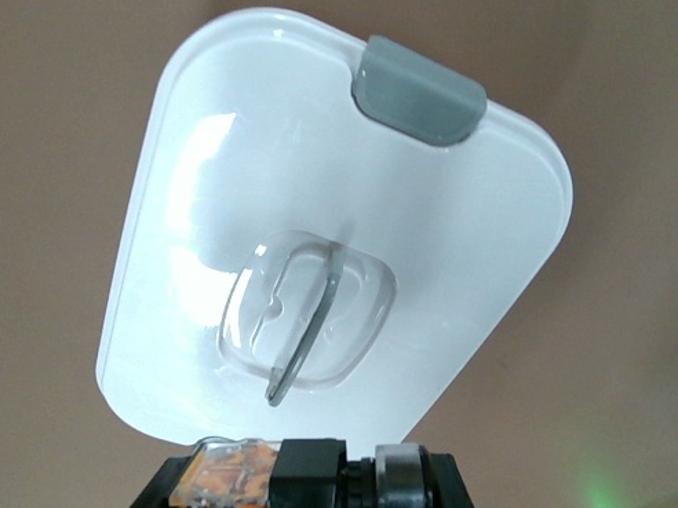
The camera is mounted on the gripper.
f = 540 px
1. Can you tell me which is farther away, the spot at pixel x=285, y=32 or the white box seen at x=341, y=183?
the white box seen at x=341, y=183
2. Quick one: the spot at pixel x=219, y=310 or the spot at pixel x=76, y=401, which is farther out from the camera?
the spot at pixel x=76, y=401
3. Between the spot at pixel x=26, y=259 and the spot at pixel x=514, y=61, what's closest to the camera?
the spot at pixel x=514, y=61
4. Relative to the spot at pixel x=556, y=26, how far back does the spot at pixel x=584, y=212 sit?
8.4 cm
